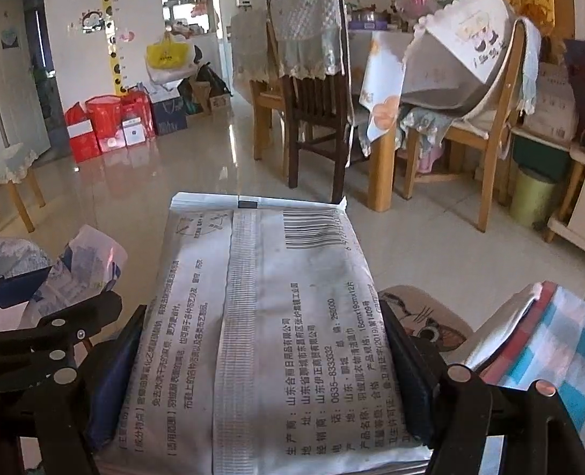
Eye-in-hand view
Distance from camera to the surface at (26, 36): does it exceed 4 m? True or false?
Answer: False
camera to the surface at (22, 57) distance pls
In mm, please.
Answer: The surface at (22, 57) sits about 2085 mm away.
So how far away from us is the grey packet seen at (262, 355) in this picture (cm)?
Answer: 9.5 cm, roughly.
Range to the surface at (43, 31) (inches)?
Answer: The camera is 86.1 in from the surface at (43, 31).
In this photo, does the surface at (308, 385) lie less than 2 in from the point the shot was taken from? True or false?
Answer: False
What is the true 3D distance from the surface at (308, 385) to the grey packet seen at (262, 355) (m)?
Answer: My estimate is 0.017 m.
